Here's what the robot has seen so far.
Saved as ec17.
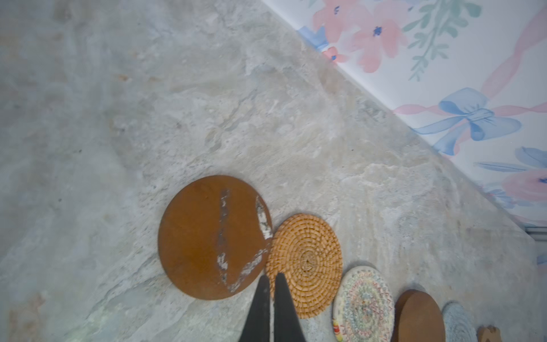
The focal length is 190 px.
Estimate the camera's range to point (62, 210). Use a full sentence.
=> Point (62, 210) sits 15.2 centimetres from the camera.
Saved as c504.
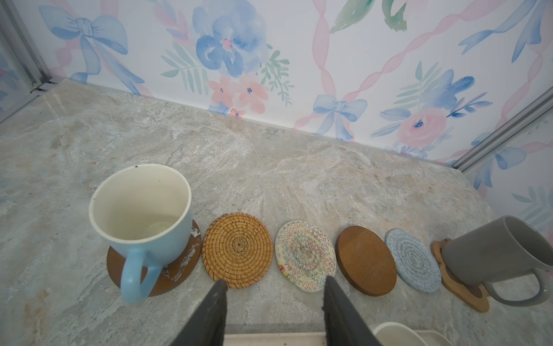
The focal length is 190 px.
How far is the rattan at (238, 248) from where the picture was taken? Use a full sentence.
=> Measured from the camera, the rattan at (238, 248) is 29.0 centimetres away.
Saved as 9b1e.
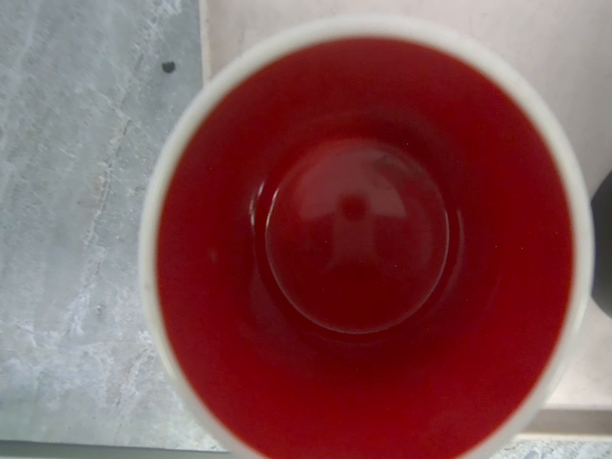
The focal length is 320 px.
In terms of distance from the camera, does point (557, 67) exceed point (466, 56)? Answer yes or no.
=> Yes
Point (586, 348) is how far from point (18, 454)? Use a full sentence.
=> Point (586, 348) lies at a distance from point (18, 454) of about 28.3 centimetres.
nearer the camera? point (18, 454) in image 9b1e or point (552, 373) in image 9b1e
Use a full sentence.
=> When point (18, 454) in image 9b1e and point (552, 373) in image 9b1e are compared by distance to the camera, the closer is point (552, 373) in image 9b1e.
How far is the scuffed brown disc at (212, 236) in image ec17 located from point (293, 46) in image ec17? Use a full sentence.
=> Taking depth into account, the scuffed brown disc at (212, 236) in image ec17 and point (293, 46) in image ec17 are 27.2 centimetres apart.
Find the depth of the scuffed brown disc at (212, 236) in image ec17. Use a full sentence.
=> The camera sees the scuffed brown disc at (212, 236) in image ec17 at a depth of 18.3 centimetres.
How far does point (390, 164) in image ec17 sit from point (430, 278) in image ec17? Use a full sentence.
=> The distance separating point (430, 278) in image ec17 and point (390, 164) in image ec17 is roughly 18.9 centimetres.
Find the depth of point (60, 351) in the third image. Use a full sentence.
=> From the lens, point (60, 351) in the third image is about 16.8 centimetres away.
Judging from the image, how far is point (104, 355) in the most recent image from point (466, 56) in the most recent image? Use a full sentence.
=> A straight line from point (104, 355) in the most recent image to point (466, 56) in the most recent image would be 18.5 centimetres long.
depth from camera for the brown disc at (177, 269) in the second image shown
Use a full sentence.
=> The distance from the camera to the brown disc at (177, 269) in the second image shown comes out to 24.9 centimetres.
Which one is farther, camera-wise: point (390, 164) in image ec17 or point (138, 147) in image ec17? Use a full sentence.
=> Between point (390, 164) in image ec17 and point (138, 147) in image ec17, the greater distance from the camera belongs to point (390, 164) in image ec17.
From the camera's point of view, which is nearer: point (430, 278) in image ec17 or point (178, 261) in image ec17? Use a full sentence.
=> Depth-wise, of point (430, 278) in image ec17 and point (178, 261) in image ec17, the nearer is point (178, 261) in image ec17.
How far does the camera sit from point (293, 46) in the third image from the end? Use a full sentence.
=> Along the camera's viewing axis, point (293, 46) in the third image from the end is 28.6 centimetres out.
